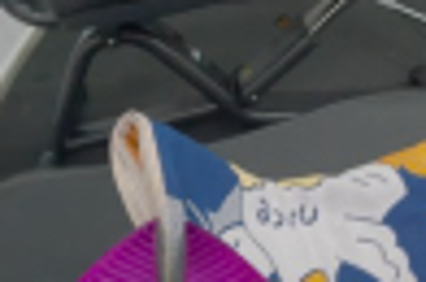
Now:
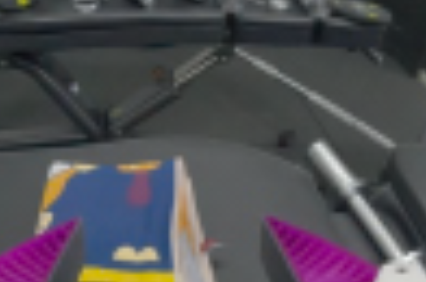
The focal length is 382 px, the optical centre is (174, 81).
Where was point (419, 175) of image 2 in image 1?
out of view
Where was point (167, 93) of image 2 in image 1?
[303, 42]
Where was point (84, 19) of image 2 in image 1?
out of view
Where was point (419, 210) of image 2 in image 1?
out of view
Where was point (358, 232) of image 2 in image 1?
out of view
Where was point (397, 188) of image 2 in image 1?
out of view
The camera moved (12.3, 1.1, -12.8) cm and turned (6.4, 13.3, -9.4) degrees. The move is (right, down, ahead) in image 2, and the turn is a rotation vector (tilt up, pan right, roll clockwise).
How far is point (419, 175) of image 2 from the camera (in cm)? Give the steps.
In image 1: out of view, so can't triangulate
Depth: about 53.0 cm
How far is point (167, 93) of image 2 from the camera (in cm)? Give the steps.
In image 1: (303, 42)
Lens distortion: too large to triangulate
Depth: about 107.3 cm
